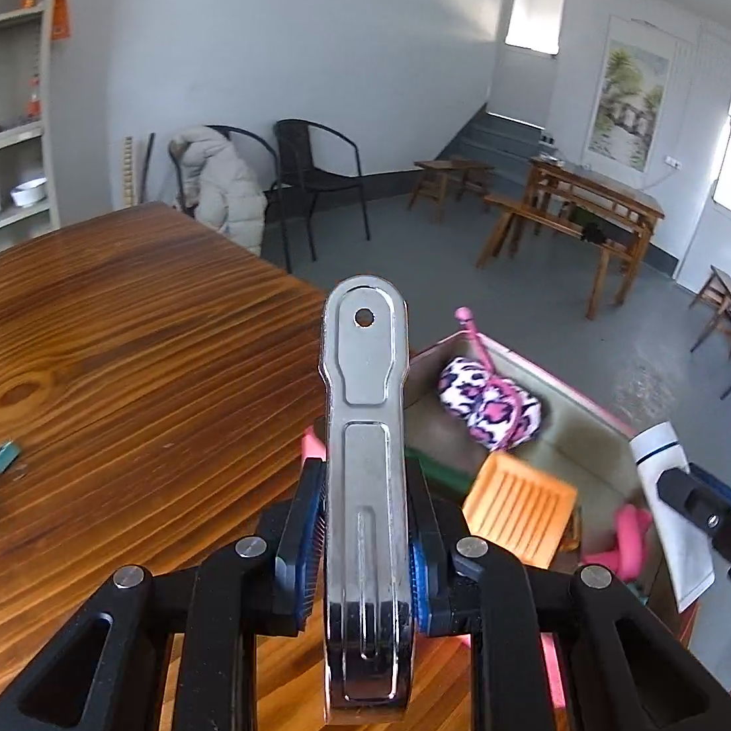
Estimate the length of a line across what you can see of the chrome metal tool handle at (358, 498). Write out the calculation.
Actual size ≈ 1.7 cm
Edges: (328, 499), (406, 498)
Size in pixels = √((406 − 328)² + (499 − 498)²) = 78 px
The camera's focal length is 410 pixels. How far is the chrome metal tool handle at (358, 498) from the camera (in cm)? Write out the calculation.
Depth = focal length × actual size / size in pixels = 410 × 1.7 / 78 = 8.9 cm
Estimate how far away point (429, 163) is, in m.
2.955
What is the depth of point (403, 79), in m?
2.642
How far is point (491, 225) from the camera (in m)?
3.134
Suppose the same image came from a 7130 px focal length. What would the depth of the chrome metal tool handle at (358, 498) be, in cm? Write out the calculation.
Depth = focal length × actual size / size in pixels = 7130 × 1.7 / 78 = 155.4 cm
